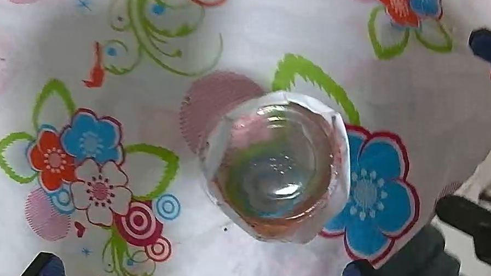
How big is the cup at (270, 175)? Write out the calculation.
Real span ≈ 6.1 cm
Edges: (233, 221), (328, 106)
Span in pixels = √((328 − 233)² + (221 − 106)²) = 149 px
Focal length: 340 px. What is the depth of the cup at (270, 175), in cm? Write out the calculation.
Distance = focal length × real span ÷ span in pixels = 340 × 6.1 ÷ 149 = 13.9 cm
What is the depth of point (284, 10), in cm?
20.0
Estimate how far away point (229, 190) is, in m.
0.13
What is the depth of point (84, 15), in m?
0.21
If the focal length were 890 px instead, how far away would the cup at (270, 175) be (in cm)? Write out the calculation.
Distance = focal length × real span ÷ span in pixels = 890 × 6.1 ÷ 149 = 36.4 cm
